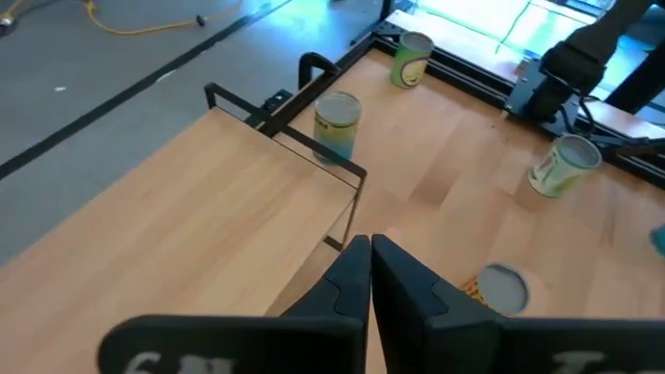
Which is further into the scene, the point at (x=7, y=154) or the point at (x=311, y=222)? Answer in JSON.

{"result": "point at (x=7, y=154)"}

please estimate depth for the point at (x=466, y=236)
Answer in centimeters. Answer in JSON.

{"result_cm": 50.2}

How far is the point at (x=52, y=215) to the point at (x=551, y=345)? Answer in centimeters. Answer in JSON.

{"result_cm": 176.0}

